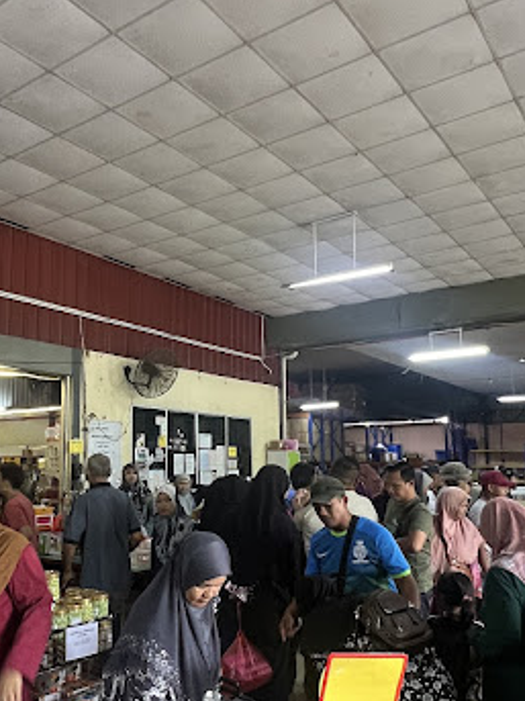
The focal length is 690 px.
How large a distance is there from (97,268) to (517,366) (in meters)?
10.1

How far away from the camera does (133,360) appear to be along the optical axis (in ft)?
23.4

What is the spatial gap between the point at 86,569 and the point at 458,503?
8.82 ft

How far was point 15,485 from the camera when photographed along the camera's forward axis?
485cm

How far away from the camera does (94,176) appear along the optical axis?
512 cm

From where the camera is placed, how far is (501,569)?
2.80 meters

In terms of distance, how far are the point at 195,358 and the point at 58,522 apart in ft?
8.85

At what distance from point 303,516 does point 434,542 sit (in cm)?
91

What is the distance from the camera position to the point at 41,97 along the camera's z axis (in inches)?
159

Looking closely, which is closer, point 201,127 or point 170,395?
point 201,127

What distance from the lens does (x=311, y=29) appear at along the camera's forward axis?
12.0 feet

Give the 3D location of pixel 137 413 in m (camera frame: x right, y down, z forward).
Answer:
(-1.32, 0.67, 7.15)

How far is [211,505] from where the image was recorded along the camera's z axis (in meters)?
4.37

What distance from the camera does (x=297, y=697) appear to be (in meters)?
4.43

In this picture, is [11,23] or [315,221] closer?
[11,23]

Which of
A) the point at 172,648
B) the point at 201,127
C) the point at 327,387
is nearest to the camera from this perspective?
the point at 172,648

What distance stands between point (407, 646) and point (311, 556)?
0.91 metres

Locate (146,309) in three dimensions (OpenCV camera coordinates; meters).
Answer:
(-1.28, -0.44, 7.45)

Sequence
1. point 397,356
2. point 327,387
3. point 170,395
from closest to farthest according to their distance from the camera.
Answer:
1. point 170,395
2. point 397,356
3. point 327,387

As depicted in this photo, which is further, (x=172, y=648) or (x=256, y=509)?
(x=256, y=509)

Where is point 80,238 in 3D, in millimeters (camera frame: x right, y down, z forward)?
(-1697, -1038, 6317)

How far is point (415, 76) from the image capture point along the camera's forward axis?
13.5 feet

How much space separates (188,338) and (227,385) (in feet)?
2.94
